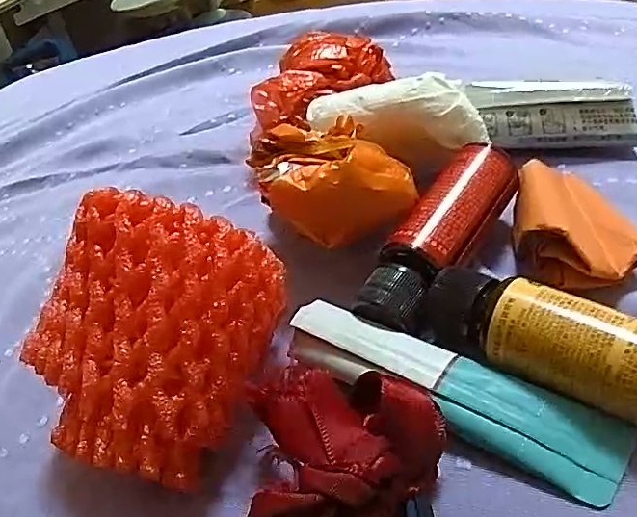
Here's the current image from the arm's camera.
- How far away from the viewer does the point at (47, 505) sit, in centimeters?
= 14.9
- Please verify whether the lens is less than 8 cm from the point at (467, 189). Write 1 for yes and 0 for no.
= 0
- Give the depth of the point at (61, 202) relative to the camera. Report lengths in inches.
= 11.7
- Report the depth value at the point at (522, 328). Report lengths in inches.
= 5.3
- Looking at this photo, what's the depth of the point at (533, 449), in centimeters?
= 12.3
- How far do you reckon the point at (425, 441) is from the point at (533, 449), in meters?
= 0.030
